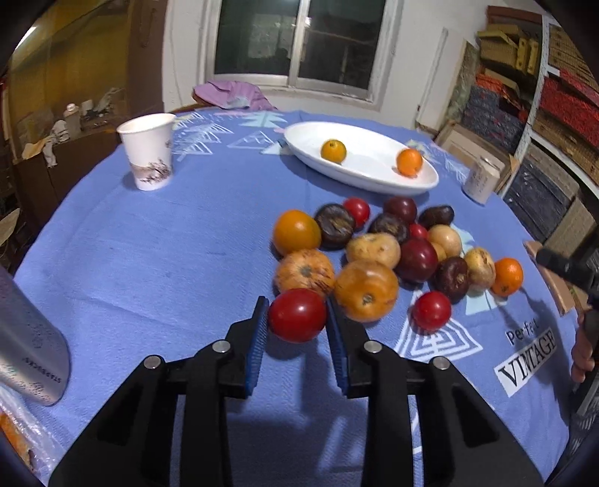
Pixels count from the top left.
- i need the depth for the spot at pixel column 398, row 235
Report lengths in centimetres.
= 20.2
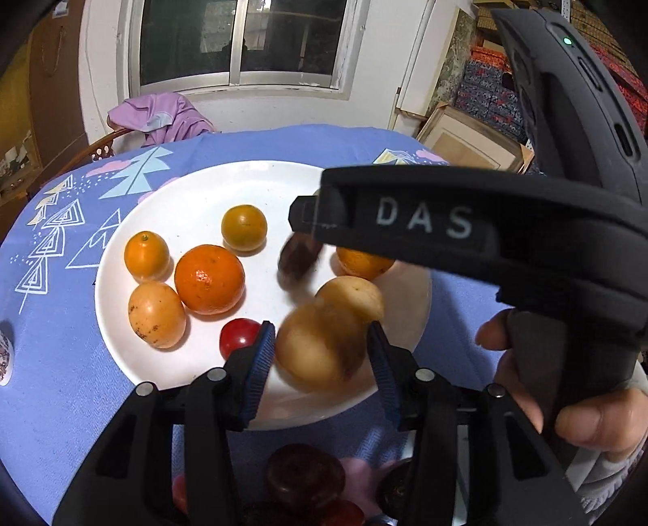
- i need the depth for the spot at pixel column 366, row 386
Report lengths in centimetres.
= 11.2
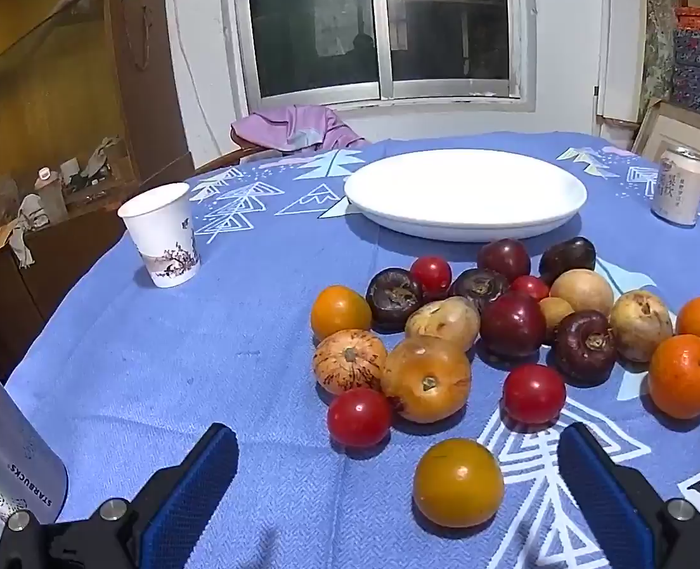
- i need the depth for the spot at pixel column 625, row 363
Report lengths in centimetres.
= 19.5
